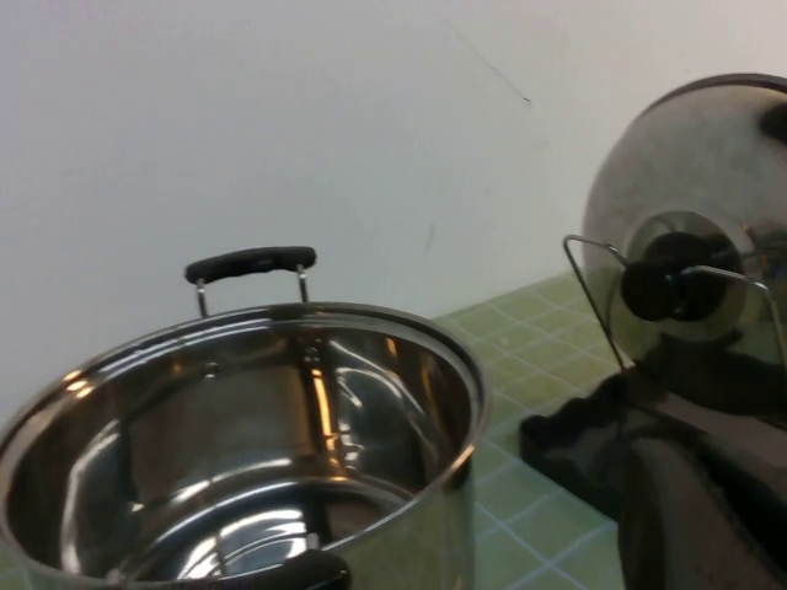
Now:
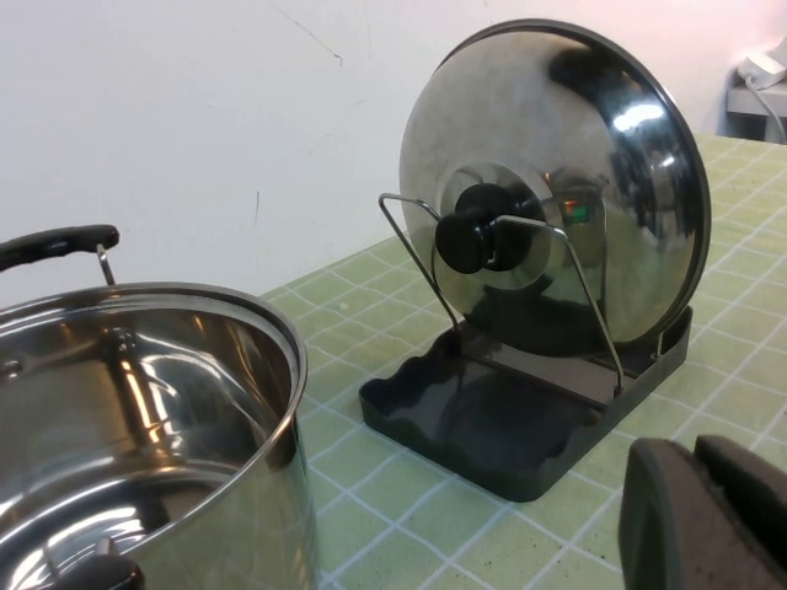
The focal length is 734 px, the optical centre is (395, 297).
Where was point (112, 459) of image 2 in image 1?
[290, 461]
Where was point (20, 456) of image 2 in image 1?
[212, 447]
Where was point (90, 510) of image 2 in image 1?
[261, 507]
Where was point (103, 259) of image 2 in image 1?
[303, 278]
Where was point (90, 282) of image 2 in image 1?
[275, 293]
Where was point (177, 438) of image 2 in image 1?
[352, 450]
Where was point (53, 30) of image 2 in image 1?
[273, 62]
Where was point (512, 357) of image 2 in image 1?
[679, 408]
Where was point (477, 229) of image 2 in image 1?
[668, 276]
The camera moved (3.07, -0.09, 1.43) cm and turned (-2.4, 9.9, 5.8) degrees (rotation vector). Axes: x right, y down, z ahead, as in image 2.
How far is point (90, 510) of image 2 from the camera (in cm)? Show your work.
In image 1: (261, 507)
Lens distortion: small
Without the rotation = (261, 507) rotated by (2.4, -9.9, -5.8) degrees = (149, 502)
Disparity in x = 149 - 90 = 59 px
Pixels from centre = 149 - 395 = -246 px
Depth = (focal length * move right - pixels from centre * move ahead) / disparity = (734 * 3.07 - (-246) * 1.43) / 59 = (2253.38 - (-351.78)) / 59 = 2605.16 / 59 = 44.2 cm
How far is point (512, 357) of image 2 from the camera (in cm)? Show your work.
In image 1: (679, 408)
Lens distortion: small
Without the rotation = (679, 408) rotated by (2.4, -9.9, -5.8) degrees = (548, 351)
Disparity in x = 548 - 512 = 36 px
Pixels from centre = 548 - 395 = 153 px
Depth = (focal length * move right - pixels from centre * move ahead) / disparity = (734 * 3.07 - 153 * 1.43) / 36 = (2253.38 - 218.79) / 36 = 2034.59 / 36 = 56.5 cm
